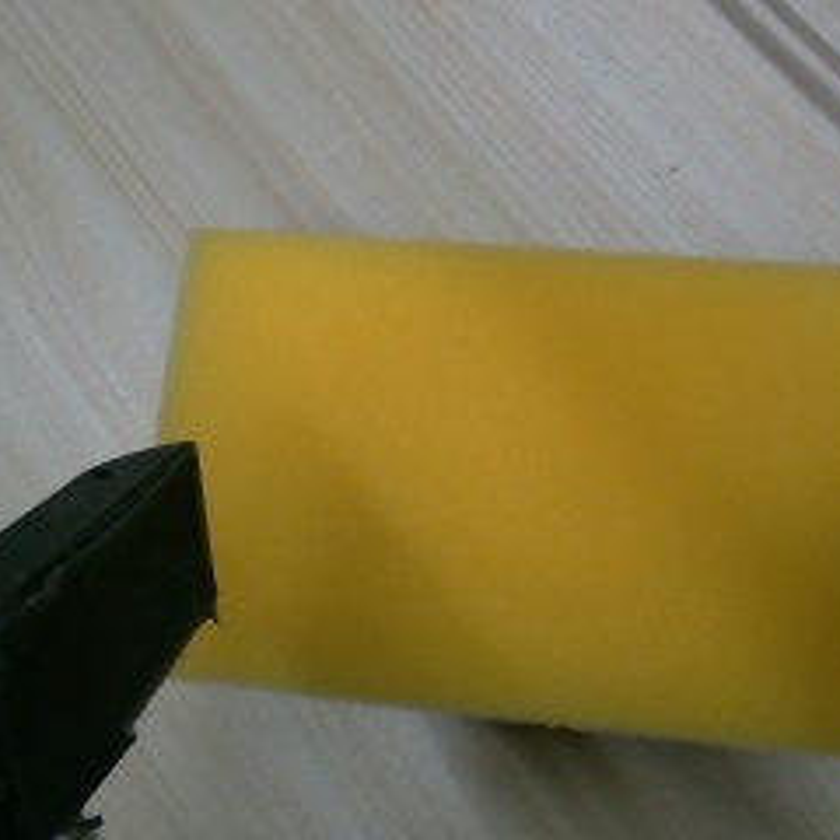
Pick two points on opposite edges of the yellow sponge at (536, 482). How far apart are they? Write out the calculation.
True span: about 7.1 cm
Opposite edges: (522, 719), (550, 251)
Apparent span = sqrt((550 - 522)^2 + (719 - 251)^2) = 469 px
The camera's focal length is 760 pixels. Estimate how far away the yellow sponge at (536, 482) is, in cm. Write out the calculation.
Depth = focal length * true span / apparent span = 760 * 7.1 / 469 = 11.5 cm
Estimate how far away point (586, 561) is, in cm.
11.3
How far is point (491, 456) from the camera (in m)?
0.12
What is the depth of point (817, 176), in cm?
14.8
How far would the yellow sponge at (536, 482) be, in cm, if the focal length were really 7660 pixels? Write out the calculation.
Depth = focal length * true span / apparent span = 7660 * 7.1 / 469 = 116.0 cm
